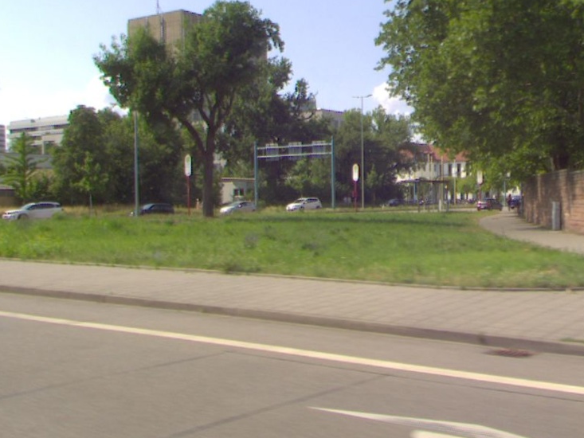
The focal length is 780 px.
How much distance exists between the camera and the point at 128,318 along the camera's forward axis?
11.8 metres

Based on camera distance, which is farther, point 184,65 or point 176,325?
point 184,65

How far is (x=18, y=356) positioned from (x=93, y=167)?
67.4 metres

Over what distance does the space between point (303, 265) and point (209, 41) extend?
80.9ft

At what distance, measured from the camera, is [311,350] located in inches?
350

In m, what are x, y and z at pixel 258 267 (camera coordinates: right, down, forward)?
(-0.60, 0.92, 15.67)

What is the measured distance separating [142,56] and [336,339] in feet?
107

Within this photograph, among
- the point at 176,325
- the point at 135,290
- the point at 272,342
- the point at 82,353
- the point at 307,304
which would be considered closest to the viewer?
the point at 82,353

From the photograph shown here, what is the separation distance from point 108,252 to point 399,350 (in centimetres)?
1339

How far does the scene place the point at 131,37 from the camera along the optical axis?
41002mm

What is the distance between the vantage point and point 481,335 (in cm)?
907

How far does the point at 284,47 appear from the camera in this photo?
134ft

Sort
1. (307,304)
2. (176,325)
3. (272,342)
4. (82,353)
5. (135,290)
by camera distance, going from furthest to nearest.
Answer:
(135,290), (307,304), (176,325), (272,342), (82,353)

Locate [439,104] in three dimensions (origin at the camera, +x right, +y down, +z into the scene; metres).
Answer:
(6.33, -4.70, 32.89)

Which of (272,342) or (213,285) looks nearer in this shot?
(272,342)

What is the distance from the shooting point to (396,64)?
43503 millimetres

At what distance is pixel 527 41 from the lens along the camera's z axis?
2584cm

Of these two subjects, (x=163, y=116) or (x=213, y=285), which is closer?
(x=213, y=285)

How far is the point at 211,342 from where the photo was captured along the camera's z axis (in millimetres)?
9495

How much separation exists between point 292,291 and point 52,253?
29.4 feet

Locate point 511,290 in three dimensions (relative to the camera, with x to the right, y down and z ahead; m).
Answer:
(3.55, 1.11, 12.29)

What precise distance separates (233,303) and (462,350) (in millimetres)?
4427

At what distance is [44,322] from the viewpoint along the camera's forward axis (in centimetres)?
1140
